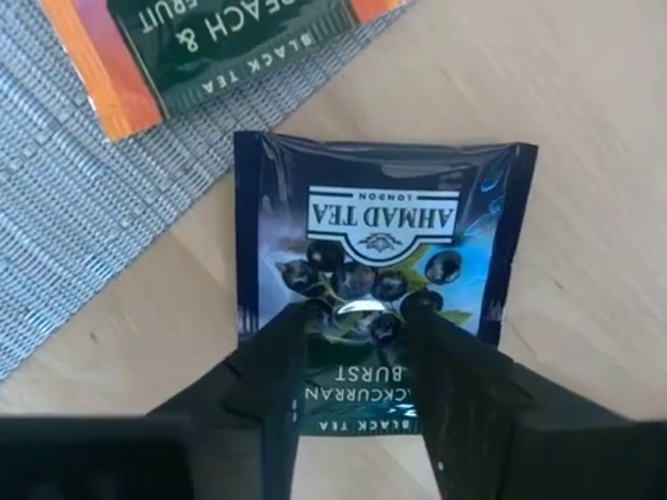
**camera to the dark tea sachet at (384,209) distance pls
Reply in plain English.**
Around 0.096 meters.

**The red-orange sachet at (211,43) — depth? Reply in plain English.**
Roughly 0.087 meters.

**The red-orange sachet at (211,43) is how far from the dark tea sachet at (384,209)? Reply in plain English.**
Roughly 0.047 meters.

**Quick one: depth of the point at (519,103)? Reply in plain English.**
About 0.098 meters.

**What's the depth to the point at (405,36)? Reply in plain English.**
The camera is 0.094 meters from the point at (405,36).

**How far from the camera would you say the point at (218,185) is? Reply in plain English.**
Looks like 0.096 meters.

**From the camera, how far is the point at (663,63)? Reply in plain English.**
About 0.097 meters from the camera.

